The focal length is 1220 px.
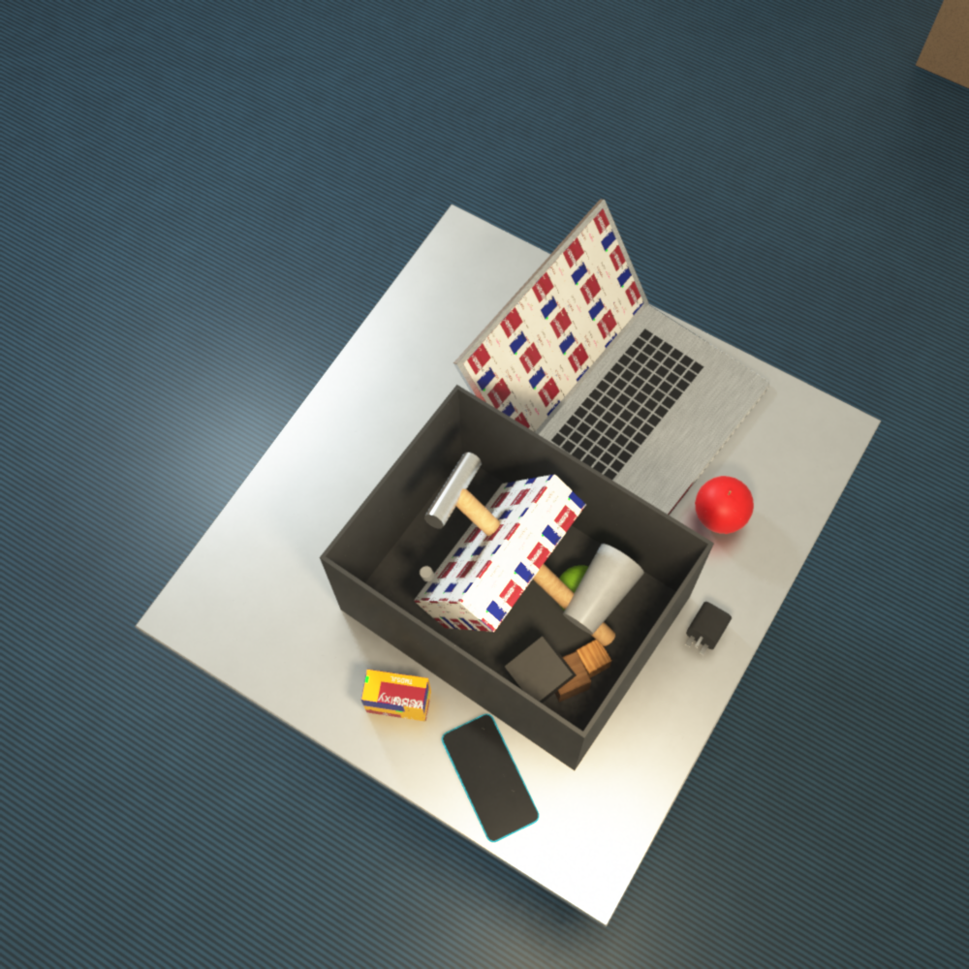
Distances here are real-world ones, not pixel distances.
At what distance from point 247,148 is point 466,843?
1741 mm

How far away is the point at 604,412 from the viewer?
185.5 centimetres

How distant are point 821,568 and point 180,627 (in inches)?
55.10

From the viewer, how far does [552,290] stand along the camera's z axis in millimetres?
1769

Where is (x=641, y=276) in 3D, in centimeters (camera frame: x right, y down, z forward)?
(36.6, -48.4, 284.7)

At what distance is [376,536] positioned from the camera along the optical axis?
168.7cm

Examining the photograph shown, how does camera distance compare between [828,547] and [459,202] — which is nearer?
[828,547]

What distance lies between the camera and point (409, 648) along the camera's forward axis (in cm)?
167.1

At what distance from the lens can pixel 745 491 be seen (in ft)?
5.703

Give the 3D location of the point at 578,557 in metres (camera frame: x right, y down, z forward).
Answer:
(0.137, 0.106, 1.773)

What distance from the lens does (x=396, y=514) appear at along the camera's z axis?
5.616 feet

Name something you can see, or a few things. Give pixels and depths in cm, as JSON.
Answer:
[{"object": "laptop", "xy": [609, 370], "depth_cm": 188.3}, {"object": "box", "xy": [501, 554], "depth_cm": 153.2}]

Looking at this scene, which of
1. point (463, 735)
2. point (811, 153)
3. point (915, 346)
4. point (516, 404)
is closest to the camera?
point (463, 735)

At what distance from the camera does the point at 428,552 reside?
1779 mm

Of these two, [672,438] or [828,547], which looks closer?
[672,438]

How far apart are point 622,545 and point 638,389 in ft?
0.895

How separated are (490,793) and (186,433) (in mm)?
1363

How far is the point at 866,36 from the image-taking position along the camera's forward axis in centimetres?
312.1
